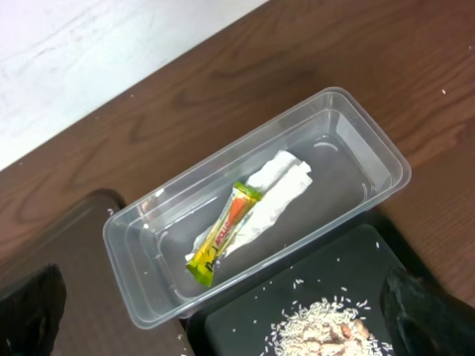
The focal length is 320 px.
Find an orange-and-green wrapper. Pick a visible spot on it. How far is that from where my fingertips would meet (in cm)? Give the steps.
Where the fingertips would meet: pixel (218, 294), depth ≈ 9.5 cm
Orange-and-green wrapper: pixel (244, 198), depth ≈ 42.3 cm
Forward = object depth - fingertip depth = 42.3 - 9.5 = 32.8 cm
Right of the fingertips ≈ 3.5 cm
Down from the fingertips ≈ -0.6 cm
Straight-line distance = sqrt(forward^2 + right^2 + down^2) = sqrt(32.8^2 + 3.5^2 + (-0.6)^2) = 33.0 cm
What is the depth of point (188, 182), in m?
0.391
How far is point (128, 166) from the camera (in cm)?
51.4
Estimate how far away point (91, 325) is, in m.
0.450
